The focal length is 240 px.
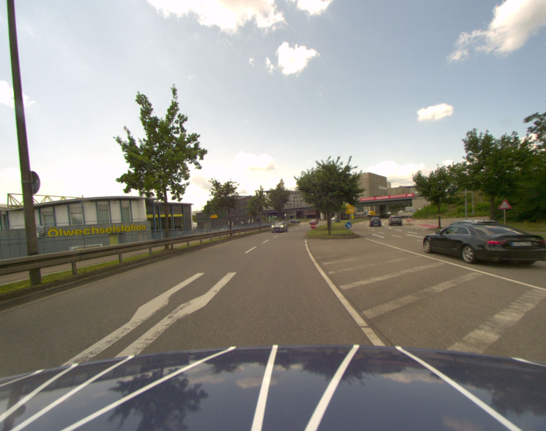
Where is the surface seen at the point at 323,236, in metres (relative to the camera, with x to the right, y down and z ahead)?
(4.76, 1.97, 22.52)

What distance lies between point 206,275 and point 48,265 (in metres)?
3.98

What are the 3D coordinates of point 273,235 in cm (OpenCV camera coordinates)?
(9, 239, 2801)

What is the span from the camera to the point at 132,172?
12.3m

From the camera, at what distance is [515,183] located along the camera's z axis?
18.3m

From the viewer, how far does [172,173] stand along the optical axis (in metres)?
12.5

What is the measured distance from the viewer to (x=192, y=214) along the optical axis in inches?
1750

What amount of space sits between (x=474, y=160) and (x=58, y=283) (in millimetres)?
28179

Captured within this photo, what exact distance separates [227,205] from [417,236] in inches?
725

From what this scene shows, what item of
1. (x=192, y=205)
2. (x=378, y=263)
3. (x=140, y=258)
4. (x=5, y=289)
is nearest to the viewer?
(x=5, y=289)

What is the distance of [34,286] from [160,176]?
265 inches

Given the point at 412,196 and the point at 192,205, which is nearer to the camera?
the point at 192,205

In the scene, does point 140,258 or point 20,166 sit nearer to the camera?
point 20,166

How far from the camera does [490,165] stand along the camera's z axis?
20.0 m

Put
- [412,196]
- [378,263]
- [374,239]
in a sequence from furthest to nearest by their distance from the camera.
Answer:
[412,196], [374,239], [378,263]

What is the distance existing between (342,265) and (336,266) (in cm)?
30

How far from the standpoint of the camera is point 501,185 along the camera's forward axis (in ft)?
63.8

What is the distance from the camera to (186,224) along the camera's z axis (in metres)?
43.5

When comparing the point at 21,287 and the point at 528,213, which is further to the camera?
the point at 528,213

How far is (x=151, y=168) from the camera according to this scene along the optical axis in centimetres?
1121

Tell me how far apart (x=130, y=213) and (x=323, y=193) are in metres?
23.0

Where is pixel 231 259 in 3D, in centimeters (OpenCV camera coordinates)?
(-185, 203, 1078)

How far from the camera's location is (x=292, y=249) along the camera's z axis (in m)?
13.8
